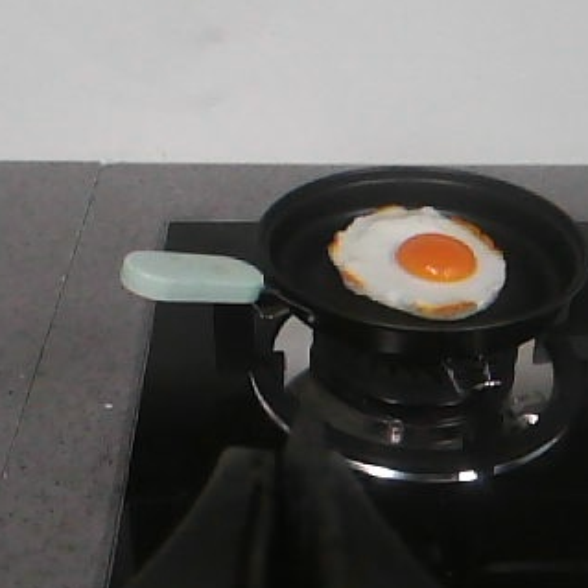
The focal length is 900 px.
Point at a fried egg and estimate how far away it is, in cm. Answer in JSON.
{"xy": [426, 264], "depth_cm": 44.8}
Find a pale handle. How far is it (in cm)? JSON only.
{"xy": [164, 275], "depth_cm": 36.7}
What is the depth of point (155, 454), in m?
0.44
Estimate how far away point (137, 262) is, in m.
0.37
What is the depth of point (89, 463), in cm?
43.9
